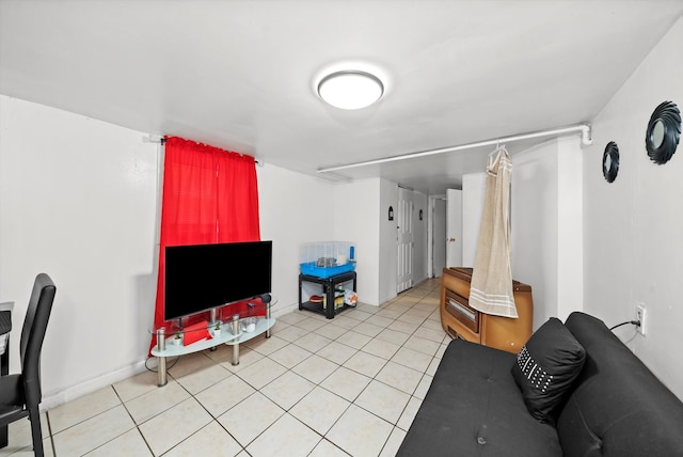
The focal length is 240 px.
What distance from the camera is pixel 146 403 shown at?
5.94ft

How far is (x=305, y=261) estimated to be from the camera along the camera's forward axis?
12.8 feet

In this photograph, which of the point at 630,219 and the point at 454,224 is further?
the point at 454,224

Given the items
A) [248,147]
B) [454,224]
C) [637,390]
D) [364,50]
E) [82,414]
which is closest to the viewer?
[637,390]

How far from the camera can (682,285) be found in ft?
3.21

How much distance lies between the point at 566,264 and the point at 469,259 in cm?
163

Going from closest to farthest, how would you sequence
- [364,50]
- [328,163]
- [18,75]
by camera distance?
[364,50] < [18,75] < [328,163]

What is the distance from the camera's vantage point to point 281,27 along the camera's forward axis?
1.04m

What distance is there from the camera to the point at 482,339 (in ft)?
7.52

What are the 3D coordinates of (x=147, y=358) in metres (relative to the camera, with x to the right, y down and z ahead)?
(-1.79, 1.19, 2.24)

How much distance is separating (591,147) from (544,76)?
1015 mm

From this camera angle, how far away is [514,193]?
112 inches

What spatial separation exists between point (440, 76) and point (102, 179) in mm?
2624

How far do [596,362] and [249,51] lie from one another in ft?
6.99

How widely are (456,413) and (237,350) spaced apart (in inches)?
74.9

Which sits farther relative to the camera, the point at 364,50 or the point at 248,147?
the point at 248,147

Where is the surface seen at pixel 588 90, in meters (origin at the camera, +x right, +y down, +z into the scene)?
(1.55, -0.87, 1.52)

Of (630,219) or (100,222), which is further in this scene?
(100,222)

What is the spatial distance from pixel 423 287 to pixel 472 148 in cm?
333

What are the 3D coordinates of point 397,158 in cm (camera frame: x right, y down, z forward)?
(66, -83, 287)

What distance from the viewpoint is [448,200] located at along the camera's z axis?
14.6 ft

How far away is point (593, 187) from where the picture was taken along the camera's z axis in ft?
6.10

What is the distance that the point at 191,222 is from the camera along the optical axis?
7.97ft
